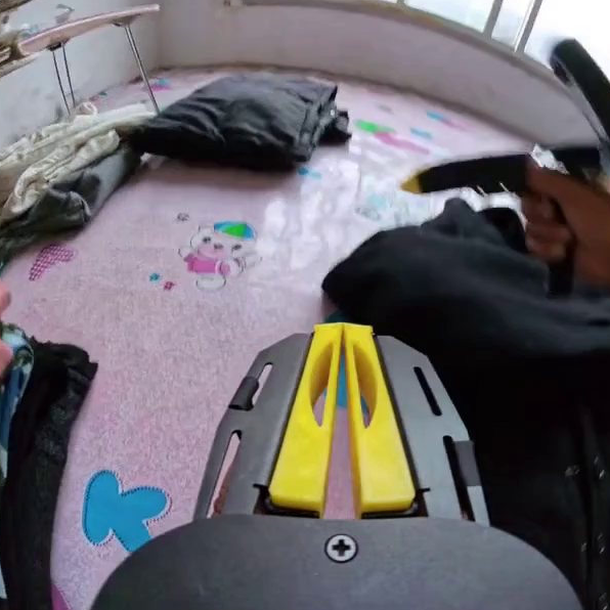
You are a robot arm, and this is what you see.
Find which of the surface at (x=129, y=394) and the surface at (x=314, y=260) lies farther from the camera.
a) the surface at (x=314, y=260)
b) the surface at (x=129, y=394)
a)
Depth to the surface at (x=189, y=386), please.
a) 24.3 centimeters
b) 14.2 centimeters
a)
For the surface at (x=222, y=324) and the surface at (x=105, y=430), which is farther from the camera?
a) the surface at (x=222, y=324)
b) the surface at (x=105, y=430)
a)
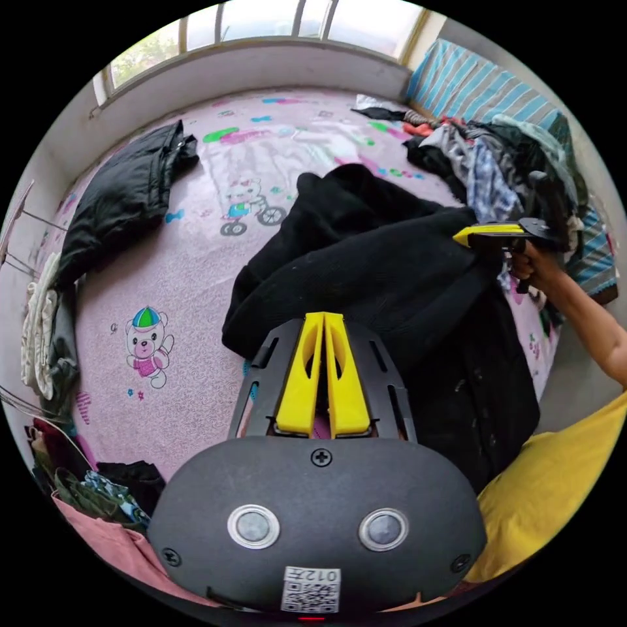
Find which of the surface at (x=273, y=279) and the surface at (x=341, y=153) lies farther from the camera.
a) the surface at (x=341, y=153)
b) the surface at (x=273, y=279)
a)
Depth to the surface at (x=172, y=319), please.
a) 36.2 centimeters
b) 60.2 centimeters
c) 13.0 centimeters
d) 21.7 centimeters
d)
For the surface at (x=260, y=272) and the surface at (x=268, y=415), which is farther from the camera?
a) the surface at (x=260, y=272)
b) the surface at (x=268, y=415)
a)
